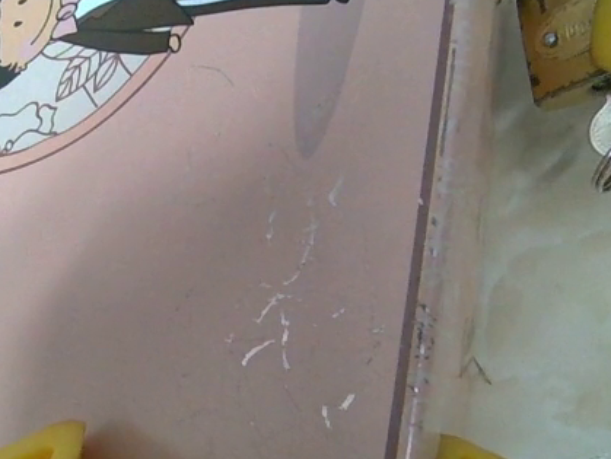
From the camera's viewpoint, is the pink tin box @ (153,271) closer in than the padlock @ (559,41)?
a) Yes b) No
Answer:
a
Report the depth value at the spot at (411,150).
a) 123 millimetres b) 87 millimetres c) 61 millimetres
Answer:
b
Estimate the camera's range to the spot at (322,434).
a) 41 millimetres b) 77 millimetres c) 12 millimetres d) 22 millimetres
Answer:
b
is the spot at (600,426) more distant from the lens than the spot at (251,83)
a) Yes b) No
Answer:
a
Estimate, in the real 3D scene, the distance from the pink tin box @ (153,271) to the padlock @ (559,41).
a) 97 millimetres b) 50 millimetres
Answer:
a
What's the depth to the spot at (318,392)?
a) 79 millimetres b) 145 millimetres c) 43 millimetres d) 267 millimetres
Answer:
a
